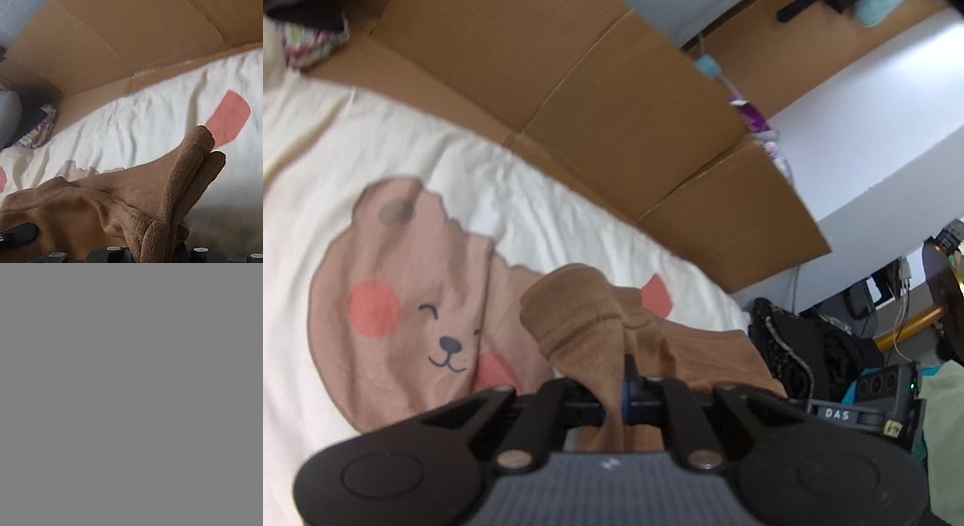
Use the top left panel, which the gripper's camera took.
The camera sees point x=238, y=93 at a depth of 26 cm.
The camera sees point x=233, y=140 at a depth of 24 cm.
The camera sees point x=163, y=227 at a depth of 10 cm.
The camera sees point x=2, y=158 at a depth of 62 cm.
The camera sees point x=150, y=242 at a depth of 10 cm.
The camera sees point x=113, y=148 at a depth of 38 cm.
